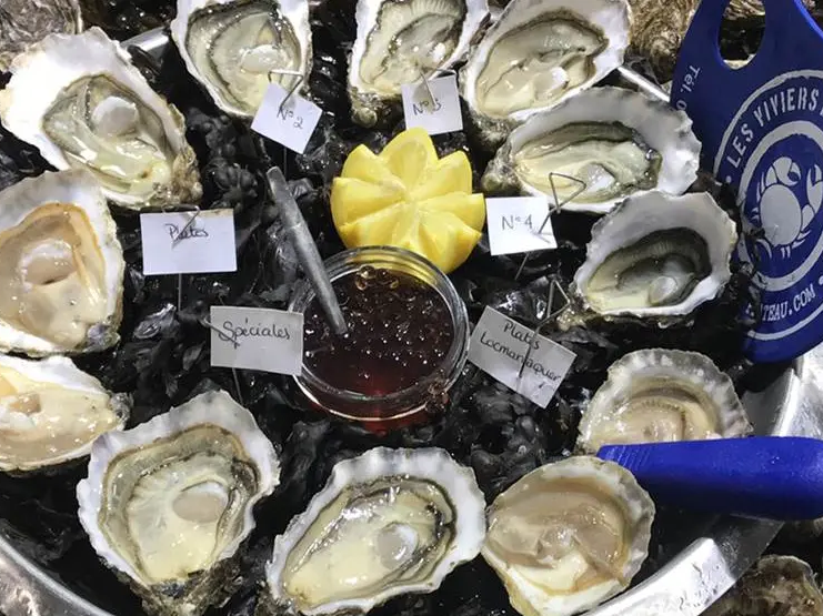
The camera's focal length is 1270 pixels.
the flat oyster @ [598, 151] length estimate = 90mm
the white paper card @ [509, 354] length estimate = 38mm
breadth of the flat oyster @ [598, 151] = 52mm
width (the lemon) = 62mm
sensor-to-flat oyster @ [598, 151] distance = 541mm
